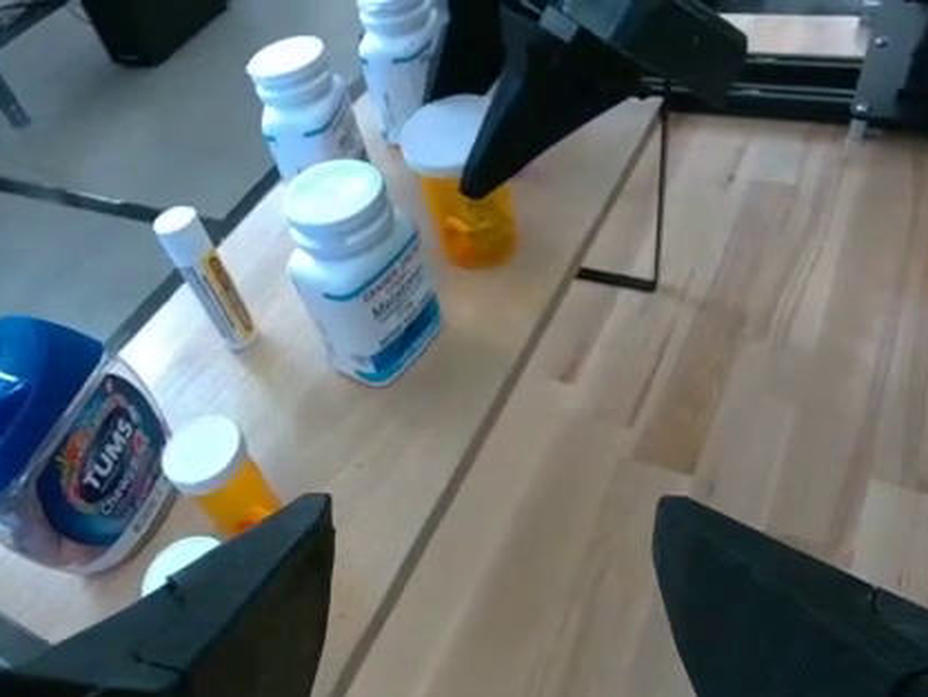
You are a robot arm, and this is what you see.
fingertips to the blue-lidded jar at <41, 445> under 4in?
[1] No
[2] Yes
1
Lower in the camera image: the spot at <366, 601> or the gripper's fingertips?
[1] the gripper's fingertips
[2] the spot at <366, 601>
2
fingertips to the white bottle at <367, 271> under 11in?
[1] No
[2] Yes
2
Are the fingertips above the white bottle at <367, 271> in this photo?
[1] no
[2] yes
1
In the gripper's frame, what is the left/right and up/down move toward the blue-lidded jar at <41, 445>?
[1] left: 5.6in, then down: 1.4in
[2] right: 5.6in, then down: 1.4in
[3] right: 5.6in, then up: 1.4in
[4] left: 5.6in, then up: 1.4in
1
